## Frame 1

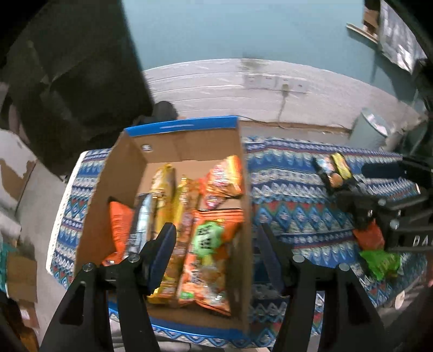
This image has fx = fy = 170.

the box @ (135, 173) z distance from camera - 13.0 inches
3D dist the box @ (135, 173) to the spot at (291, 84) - 32.4 inches
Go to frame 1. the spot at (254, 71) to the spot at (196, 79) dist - 11.5 inches
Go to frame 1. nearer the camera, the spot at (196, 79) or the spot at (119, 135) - The spot at (119, 135)
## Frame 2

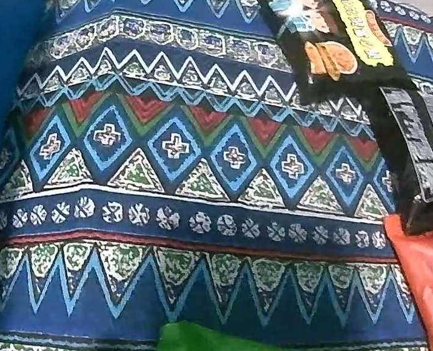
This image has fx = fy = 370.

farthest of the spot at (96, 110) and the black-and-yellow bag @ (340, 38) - The black-and-yellow bag @ (340, 38)
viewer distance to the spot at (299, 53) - 9.3 inches
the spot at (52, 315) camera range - 5.9 inches
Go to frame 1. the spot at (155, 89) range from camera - 30.0 inches
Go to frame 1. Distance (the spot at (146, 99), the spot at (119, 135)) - 11.1 inches
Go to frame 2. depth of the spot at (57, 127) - 7.8 inches
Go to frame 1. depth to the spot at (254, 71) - 26.0 inches
